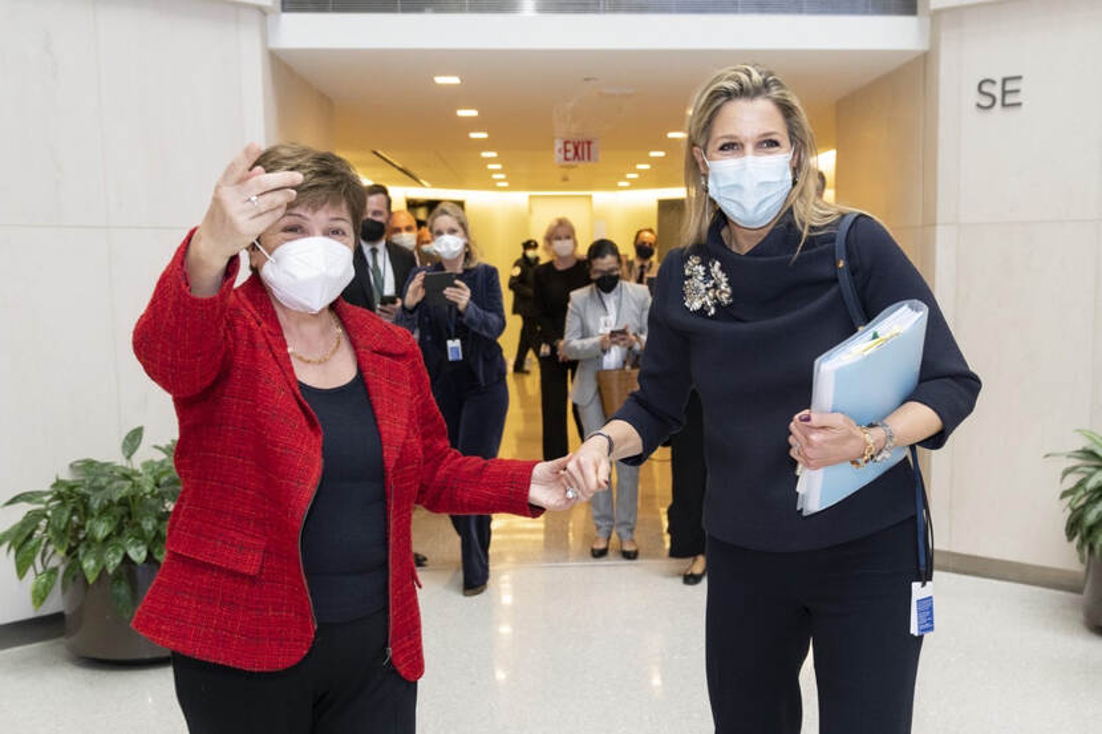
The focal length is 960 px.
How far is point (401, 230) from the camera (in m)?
6.39
